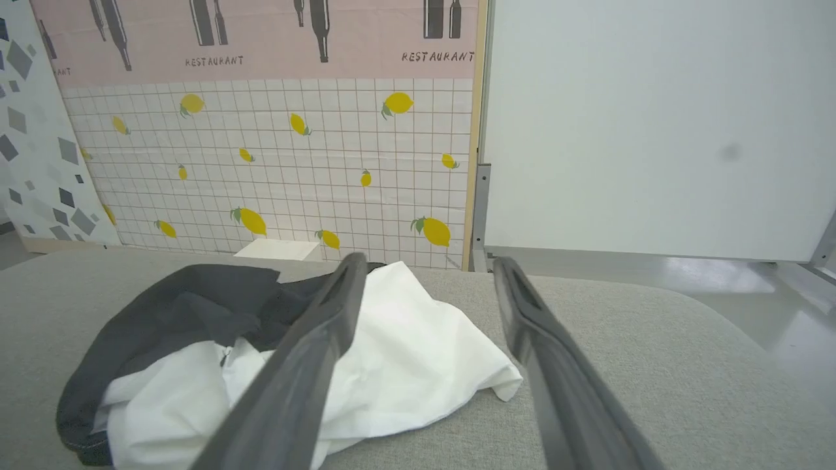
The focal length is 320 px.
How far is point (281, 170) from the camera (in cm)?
95.2
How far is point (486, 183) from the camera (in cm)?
104.9
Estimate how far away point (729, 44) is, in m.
0.807
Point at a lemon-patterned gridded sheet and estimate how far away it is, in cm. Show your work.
Pixel: (321, 160)
Endpoints: (267, 80), (267, 237)
Span in pixels = 237 - 80 = 157 px
Real span ~ 47.3 cm
Distance from the camera = focal length * real span / span in pixels = 320 * 47.3 / 157 = 96.4 cm
